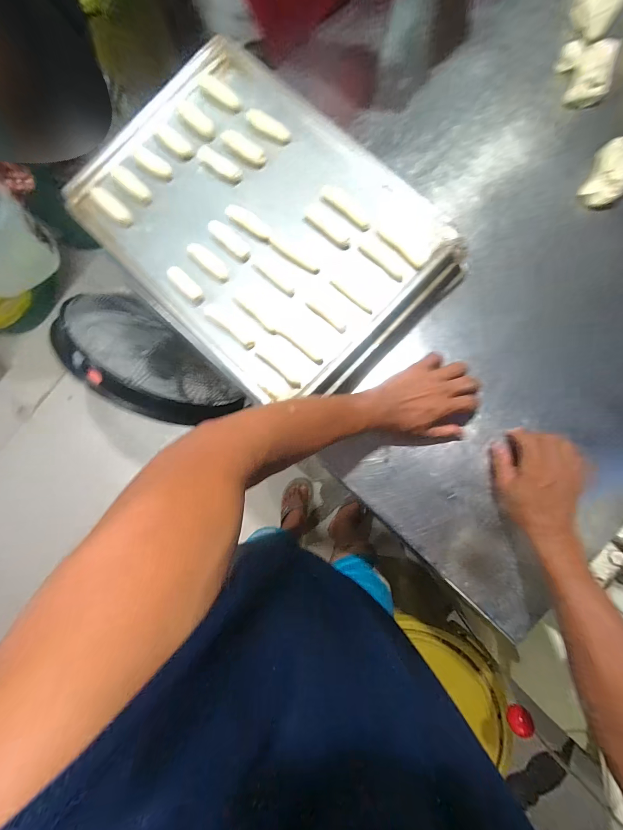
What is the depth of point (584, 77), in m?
0.460
